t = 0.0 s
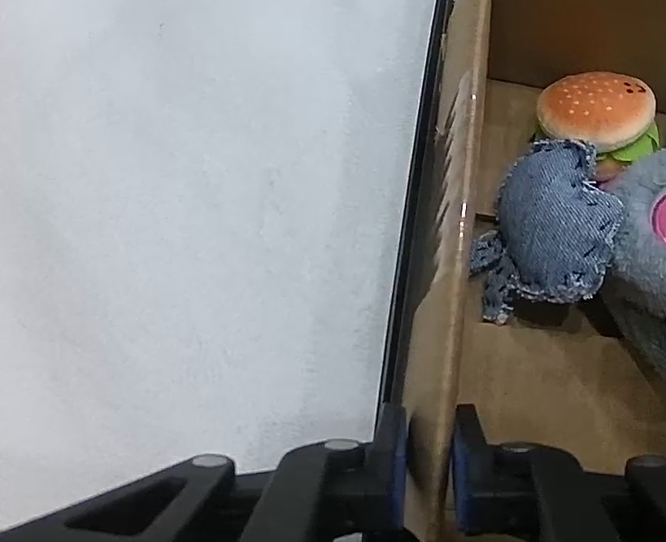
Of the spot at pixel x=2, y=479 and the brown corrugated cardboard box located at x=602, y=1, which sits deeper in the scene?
the spot at pixel x=2, y=479
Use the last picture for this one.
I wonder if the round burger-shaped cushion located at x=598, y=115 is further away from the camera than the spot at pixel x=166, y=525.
yes
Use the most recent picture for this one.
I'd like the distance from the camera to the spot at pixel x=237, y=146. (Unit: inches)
approx. 9.8 inches
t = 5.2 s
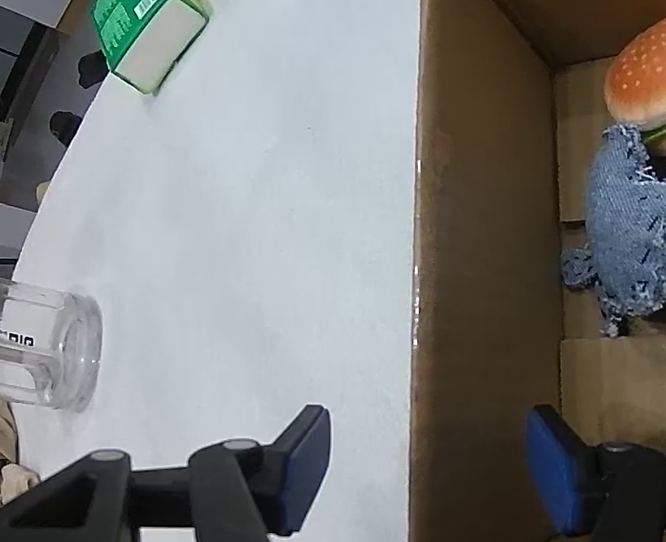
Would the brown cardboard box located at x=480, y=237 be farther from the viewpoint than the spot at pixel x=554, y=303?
no
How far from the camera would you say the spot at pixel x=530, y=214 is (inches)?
approx. 7.0 inches
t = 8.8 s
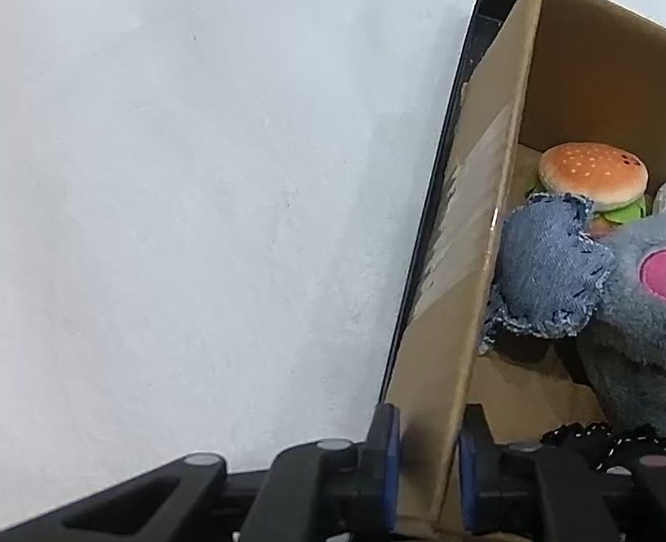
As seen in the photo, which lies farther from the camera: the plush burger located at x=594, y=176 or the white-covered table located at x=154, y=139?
the white-covered table
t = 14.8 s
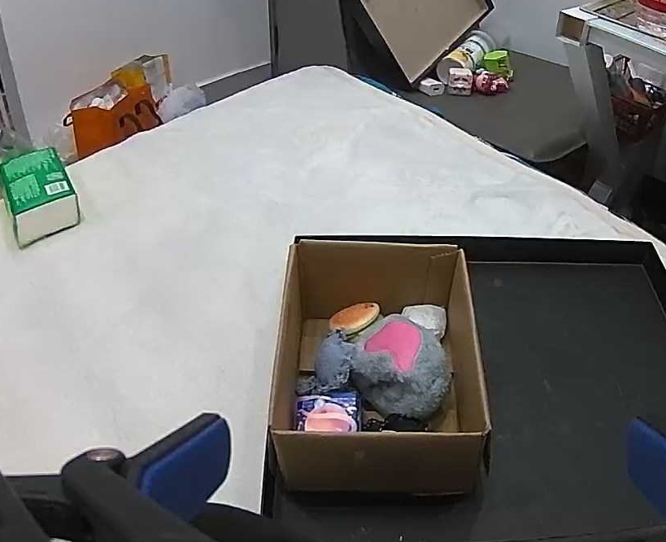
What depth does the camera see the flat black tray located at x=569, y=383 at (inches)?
approx. 19.2 inches
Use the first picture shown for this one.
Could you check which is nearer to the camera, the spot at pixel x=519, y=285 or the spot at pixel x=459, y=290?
the spot at pixel x=459, y=290
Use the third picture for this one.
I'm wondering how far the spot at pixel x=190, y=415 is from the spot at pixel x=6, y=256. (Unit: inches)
approx. 4.4 inches
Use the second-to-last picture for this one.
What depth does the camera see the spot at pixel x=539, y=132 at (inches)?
approx. 9.6 inches
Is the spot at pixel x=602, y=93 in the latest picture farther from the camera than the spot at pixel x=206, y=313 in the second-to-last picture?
yes
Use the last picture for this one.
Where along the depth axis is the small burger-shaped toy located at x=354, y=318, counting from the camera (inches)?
approx. 19.5 inches
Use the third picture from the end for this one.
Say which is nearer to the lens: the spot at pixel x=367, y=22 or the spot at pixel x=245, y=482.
the spot at pixel x=245, y=482
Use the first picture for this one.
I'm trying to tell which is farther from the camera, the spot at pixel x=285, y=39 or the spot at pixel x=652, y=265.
the spot at pixel x=285, y=39
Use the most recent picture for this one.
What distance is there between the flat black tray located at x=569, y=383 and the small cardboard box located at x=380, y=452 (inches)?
approx. 8.2 inches
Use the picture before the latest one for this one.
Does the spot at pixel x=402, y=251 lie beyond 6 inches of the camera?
yes
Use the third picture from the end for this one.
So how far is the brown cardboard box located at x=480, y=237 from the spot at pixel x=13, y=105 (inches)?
approx. 128.6 inches
